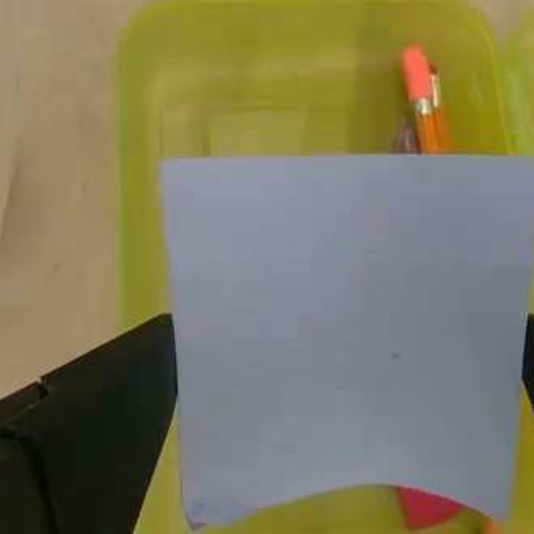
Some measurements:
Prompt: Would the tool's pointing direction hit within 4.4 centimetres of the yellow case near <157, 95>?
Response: No

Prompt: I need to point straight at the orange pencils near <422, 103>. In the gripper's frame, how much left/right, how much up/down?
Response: Right 3.7 centimetres, up 3.3 centimetres

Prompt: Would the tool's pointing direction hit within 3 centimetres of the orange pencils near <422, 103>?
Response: No

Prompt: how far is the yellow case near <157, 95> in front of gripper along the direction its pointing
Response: 13.9 centimetres

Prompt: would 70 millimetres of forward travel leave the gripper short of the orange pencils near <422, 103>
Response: Yes

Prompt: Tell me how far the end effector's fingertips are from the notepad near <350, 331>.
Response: 0.4 centimetres

